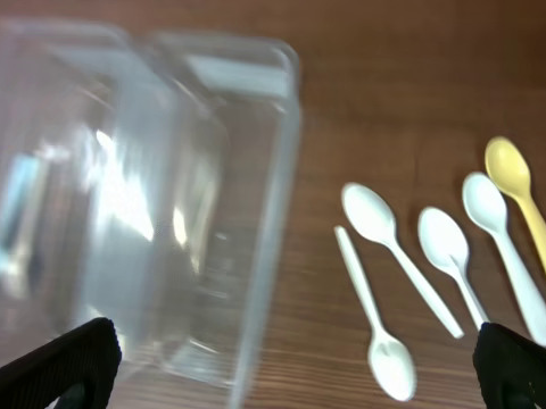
In the gripper's forward direction, the gap from the tips to the white spoon seen at (485, 205) measures 23.3 cm.
The remaining forward travel before the fingers are even with the yellow spoon seen at (507, 168) is 24.6 cm.
To bring the tool in line with the white spoon seen at (485, 205), nudge it right.
